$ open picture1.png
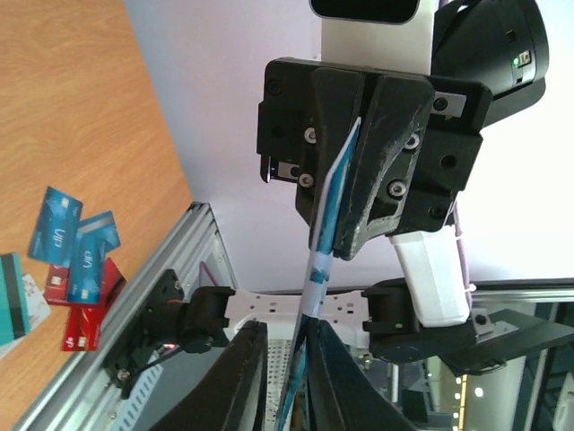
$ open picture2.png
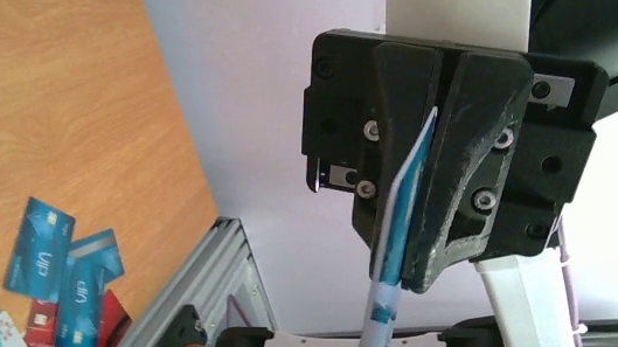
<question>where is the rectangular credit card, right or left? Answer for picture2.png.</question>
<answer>left</answer>
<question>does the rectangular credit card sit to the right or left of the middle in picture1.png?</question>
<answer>left</answer>
